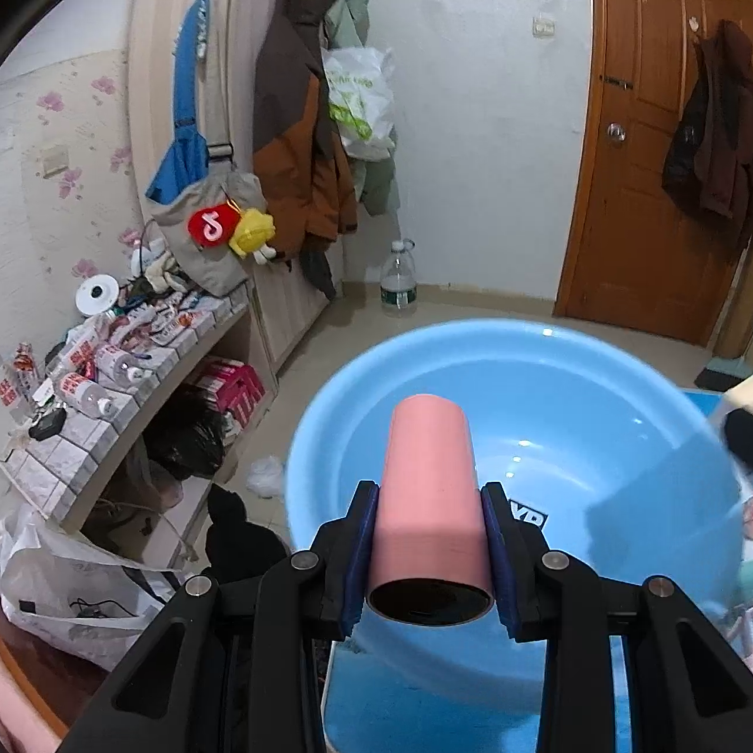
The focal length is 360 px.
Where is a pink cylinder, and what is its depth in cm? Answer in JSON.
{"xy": [429, 569], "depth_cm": 8.5}
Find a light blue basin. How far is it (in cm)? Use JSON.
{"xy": [609, 457], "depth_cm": 25.8}
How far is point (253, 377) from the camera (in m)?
1.016
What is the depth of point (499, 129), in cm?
111.7
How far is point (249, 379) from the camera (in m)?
0.991
